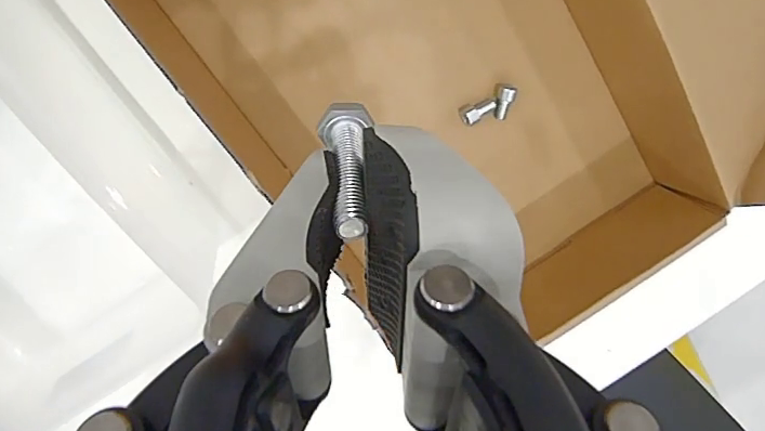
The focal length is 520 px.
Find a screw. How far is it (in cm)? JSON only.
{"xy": [490, 106], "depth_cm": 32.8}
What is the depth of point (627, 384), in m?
1.054
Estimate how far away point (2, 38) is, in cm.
28.8
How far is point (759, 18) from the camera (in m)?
0.333
